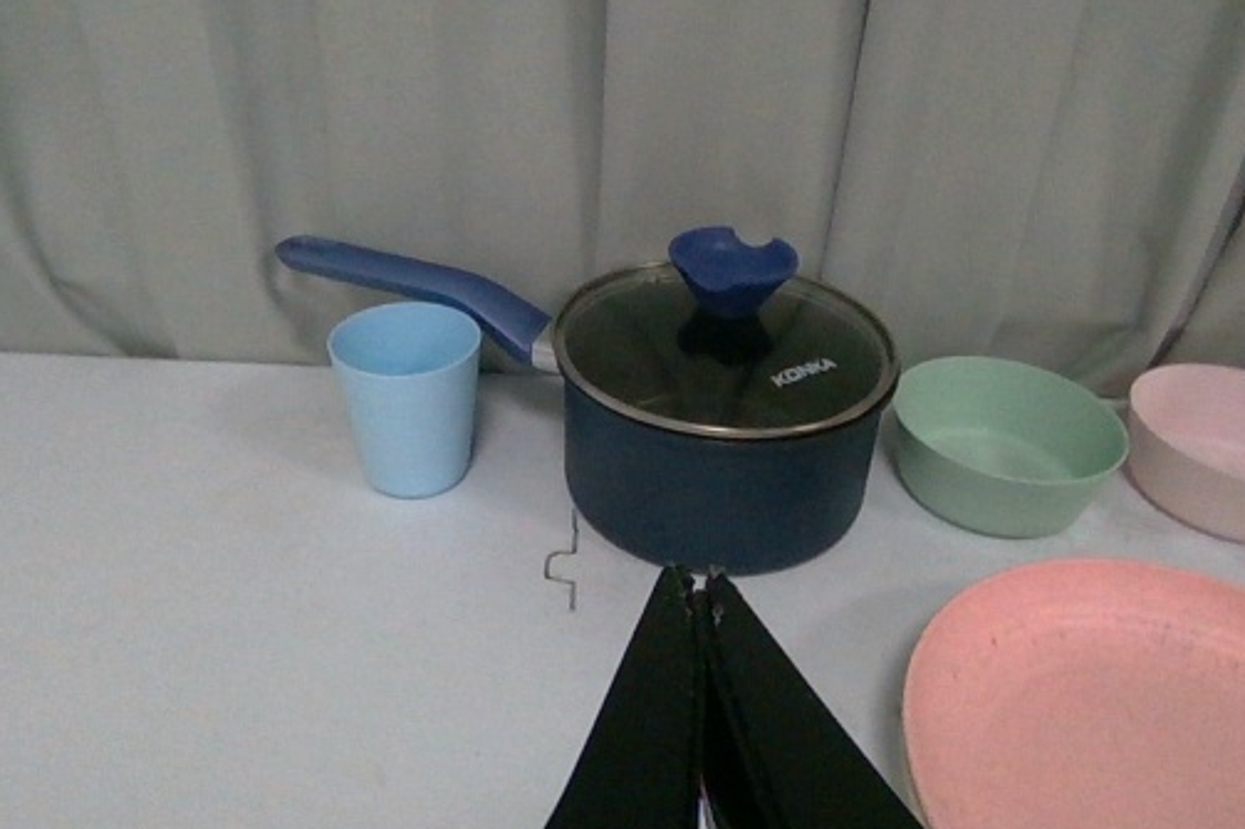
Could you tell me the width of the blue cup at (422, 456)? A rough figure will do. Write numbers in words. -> Sixty-five millimetres.
